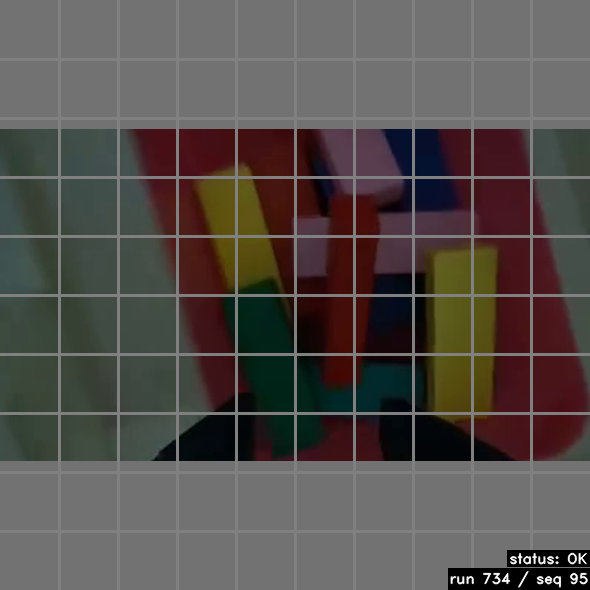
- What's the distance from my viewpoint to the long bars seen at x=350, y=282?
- Approximately 17.7 cm.
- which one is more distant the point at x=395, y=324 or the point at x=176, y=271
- The point at x=395, y=324.
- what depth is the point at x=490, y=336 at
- Approximately 18.9 cm.
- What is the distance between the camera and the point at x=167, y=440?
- Approximately 23.4 cm.
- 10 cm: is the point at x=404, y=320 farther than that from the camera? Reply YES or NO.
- YES.
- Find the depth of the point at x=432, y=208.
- Approximately 20.7 cm.
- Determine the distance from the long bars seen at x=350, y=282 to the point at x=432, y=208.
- Approximately 5.7 cm.
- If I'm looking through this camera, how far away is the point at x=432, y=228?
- Approximately 19.6 cm.
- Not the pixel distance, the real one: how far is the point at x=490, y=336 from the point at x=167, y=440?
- Approximately 15.7 cm.
